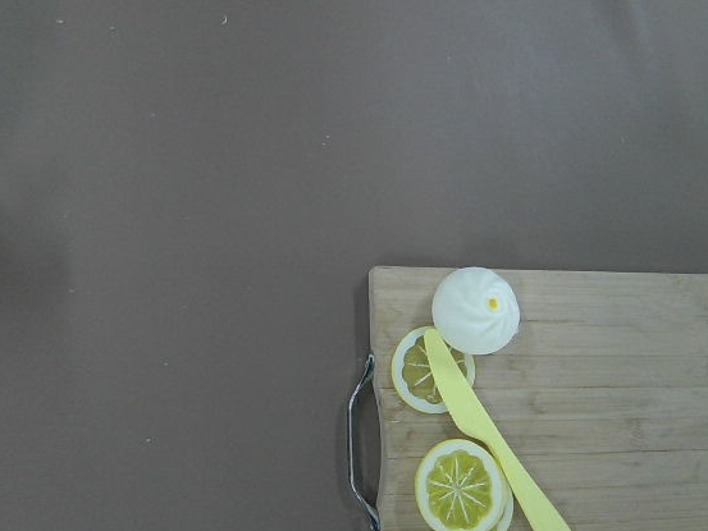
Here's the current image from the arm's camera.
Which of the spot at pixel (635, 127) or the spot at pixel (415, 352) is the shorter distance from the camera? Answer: the spot at pixel (415, 352)
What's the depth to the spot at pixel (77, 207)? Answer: 0.360 m
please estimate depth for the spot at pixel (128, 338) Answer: 0.345 m
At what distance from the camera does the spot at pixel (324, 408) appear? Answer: 0.355 m
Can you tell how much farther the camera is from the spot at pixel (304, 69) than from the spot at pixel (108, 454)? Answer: 0.079 m
